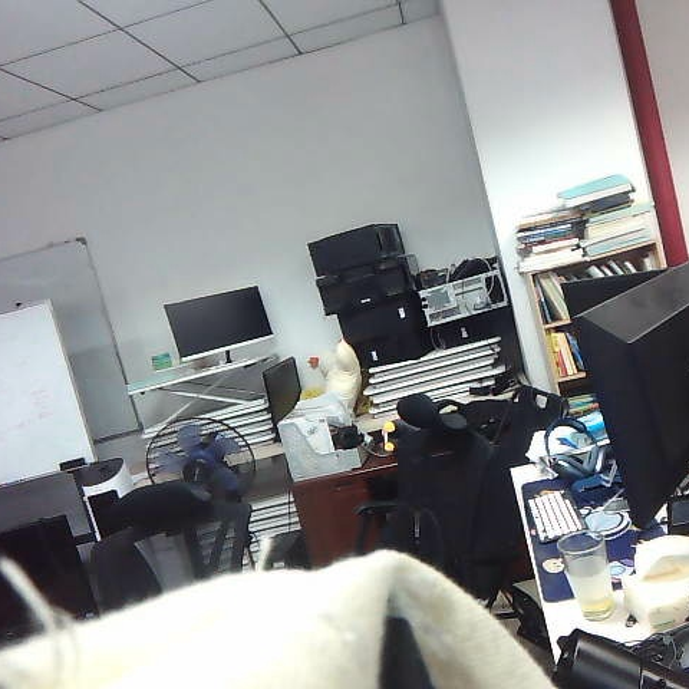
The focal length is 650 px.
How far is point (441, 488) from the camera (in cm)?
184.0
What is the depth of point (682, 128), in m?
3.774
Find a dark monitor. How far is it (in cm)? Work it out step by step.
Pixel: (214, 323)
Endpoints: (174, 337), (266, 316)
Size in pixels = √((266 − 174)² + (337 − 316)²) = 94 px
Real size ≈ 52.9 cm
Depth = focal length × real size ÷ size in pixels = 650 × 52.9 ÷ 94 = 365.8 cm
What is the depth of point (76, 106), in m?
3.605
